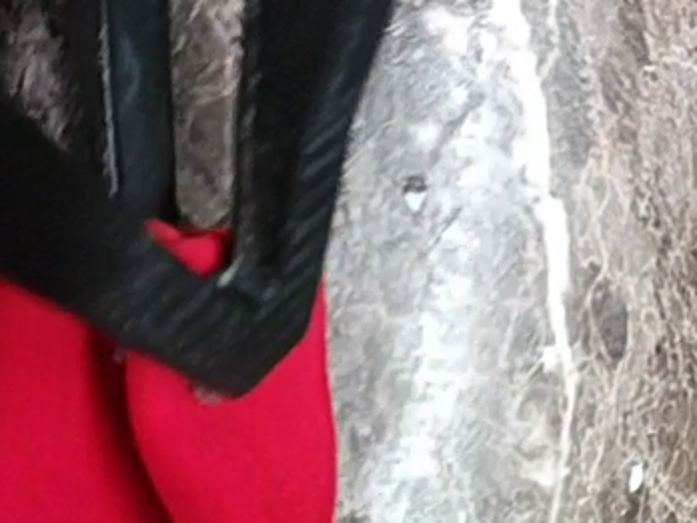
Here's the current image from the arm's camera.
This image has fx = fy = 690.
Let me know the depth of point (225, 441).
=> roughly 8.6 cm
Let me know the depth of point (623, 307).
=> roughly 12.5 cm
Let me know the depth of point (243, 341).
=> roughly 8.2 cm
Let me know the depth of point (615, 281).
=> roughly 12.5 cm
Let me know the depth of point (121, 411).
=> roughly 9.7 cm
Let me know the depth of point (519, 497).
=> roughly 11.9 cm
